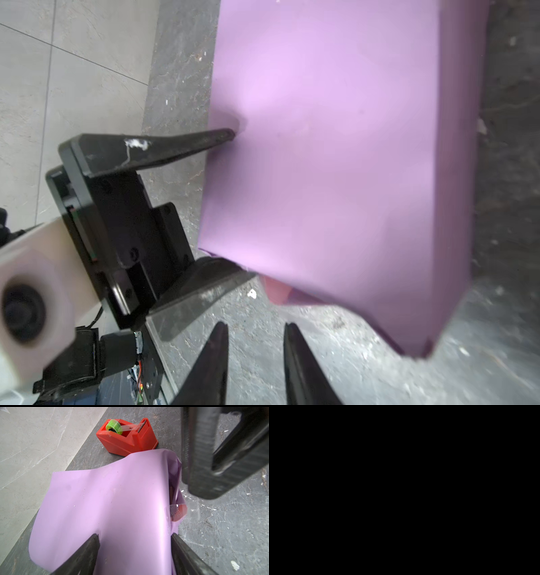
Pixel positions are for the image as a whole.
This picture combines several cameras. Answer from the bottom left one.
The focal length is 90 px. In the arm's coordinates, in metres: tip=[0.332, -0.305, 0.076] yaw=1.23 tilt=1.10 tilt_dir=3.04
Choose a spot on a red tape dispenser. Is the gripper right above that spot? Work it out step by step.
Red tape dispenser: pixel (126, 438)
Spot straight below the gripper: (133, 540)
Offset right in the picture ≈ -0.017 m
Offset up in the picture ≈ 0.189 m
Picture right, in the arm's axes = (cos(yaw), sin(yaw)) = (cos(1.23), sin(1.23)) = (0.334, 0.942)
Picture up, in the arm's axes = (-sin(yaw), cos(yaw)) = (-0.942, 0.334)
Move = offset right · picture right + offset up · picture up = -0.017 · (0.334, 0.942) + 0.189 · (-0.942, 0.334) = (-0.184, 0.047) m
Target = tip + move = (0.332, -0.305) + (-0.184, 0.047) = (0.148, -0.258) m
Distance to move = √((-0.184)² + 0.047²) = 0.190 m
Lined up (within 0.02 m)? 0.190 ≥ 0.02, so no
